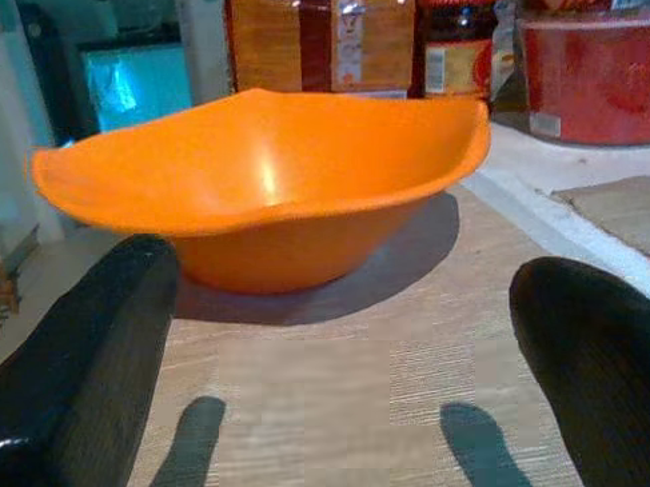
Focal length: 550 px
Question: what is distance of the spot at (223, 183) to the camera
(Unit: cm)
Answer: I'd estimate 29.2 cm.

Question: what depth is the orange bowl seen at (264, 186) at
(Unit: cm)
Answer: Its depth is about 30.0 cm.

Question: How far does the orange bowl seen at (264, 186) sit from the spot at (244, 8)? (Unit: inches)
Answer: It's about 8.5 in.

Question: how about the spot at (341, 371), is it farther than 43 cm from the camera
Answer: no

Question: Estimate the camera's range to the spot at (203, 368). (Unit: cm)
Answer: 18.0 cm from the camera.

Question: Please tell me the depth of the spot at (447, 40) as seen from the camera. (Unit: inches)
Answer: The spot at (447, 40) sits about 16.2 in away.

